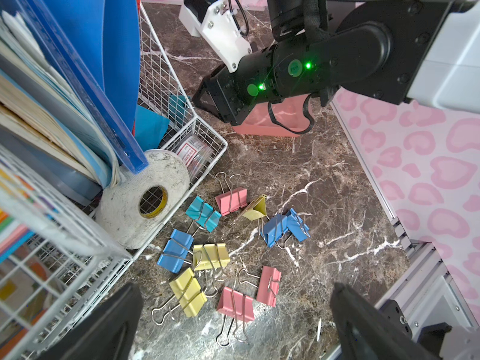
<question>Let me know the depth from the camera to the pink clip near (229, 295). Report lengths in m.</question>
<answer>The camera is 0.299 m from the pink clip near (229, 295).</answer>
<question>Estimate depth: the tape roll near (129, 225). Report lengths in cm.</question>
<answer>That's 22.9 cm.</answer>
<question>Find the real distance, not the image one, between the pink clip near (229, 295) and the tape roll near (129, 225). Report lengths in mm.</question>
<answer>~173 mm</answer>
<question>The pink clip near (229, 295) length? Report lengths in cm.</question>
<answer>It measures roughly 5.4 cm.</answer>
